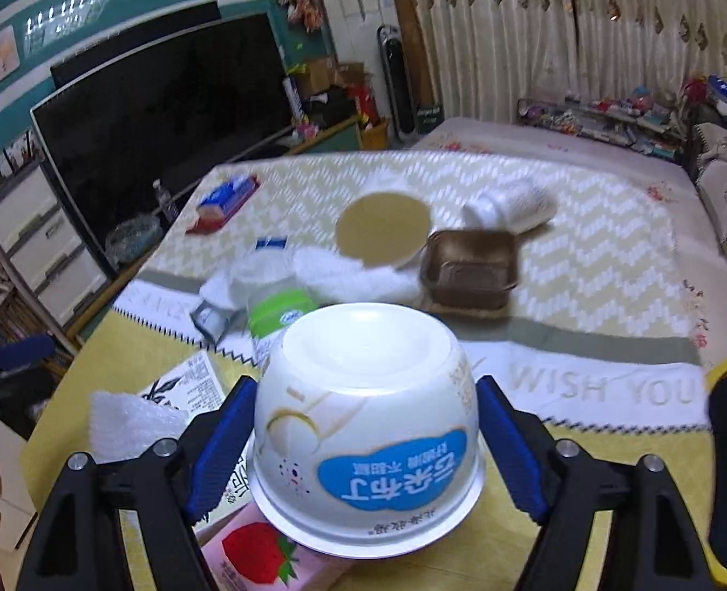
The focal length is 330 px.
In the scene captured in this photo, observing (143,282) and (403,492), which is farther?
(143,282)

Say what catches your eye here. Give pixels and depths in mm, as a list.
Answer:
- strawberry carton [266,573]: 98 mm

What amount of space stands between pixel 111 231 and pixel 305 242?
4.757 ft

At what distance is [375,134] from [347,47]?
0.747m

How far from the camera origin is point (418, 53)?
2095mm

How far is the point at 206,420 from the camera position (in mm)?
82

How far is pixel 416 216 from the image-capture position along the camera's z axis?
0.233 m

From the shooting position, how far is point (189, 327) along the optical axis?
277 mm

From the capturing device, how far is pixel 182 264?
1.188 feet

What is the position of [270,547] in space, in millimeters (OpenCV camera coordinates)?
(-40, 108, 108)

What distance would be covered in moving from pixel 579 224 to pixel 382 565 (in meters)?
0.308

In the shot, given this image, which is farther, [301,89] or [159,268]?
[301,89]

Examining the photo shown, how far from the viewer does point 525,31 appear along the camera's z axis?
5.421 feet

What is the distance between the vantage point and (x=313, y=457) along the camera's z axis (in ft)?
0.258

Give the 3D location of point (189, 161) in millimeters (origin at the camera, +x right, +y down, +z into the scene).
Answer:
(-918, -709, 1478)

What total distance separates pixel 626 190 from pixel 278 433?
0.387 m

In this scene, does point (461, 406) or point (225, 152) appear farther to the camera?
point (225, 152)

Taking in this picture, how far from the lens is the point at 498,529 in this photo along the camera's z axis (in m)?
0.125
